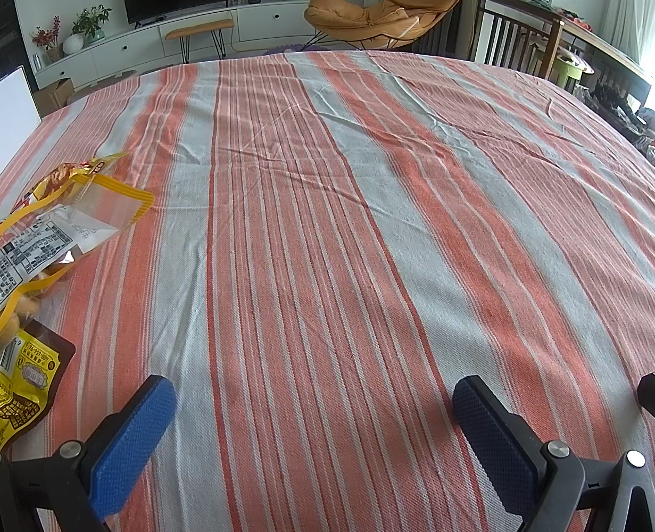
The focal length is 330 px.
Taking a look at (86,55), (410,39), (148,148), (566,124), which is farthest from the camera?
(86,55)

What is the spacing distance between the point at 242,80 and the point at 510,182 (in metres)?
0.19

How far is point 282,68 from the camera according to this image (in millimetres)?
223

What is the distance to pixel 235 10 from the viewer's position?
1901mm

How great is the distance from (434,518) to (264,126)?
6.75 inches

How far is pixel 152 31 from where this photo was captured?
1813 mm

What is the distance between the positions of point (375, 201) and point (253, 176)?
5.0cm

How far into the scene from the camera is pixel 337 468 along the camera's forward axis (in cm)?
6.3

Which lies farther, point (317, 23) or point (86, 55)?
point (86, 55)

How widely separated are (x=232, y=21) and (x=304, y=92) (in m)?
2.52

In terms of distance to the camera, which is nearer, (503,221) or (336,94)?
(503,221)

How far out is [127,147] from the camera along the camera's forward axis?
15.0cm

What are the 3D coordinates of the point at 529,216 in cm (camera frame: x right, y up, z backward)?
(8.6, 2.2, -12.0)

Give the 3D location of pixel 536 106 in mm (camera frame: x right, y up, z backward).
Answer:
(187, 144, -223)

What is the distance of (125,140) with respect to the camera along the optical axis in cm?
15.5

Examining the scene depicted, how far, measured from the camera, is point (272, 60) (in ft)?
0.80

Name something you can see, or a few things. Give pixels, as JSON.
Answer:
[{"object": "striped counter", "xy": [361, 238]}]

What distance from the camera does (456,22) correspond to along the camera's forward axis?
72.52 inches
